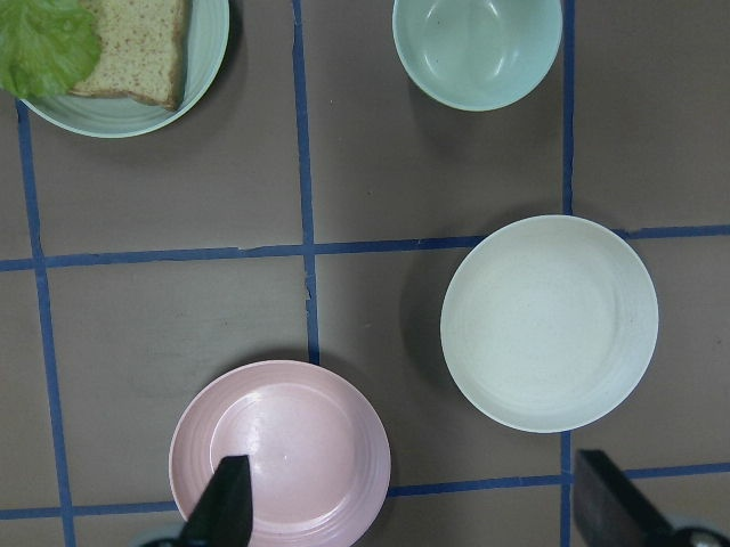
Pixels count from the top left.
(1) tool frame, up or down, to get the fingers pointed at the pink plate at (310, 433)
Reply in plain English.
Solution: To aim directly at the pink plate at (310, 433), the end effector must shift, in its own frame, down.
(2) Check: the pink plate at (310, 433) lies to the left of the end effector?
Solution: yep
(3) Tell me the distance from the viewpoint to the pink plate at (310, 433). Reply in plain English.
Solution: The estimated depth of the pink plate at (310, 433) from the camera is 511 millimeters.
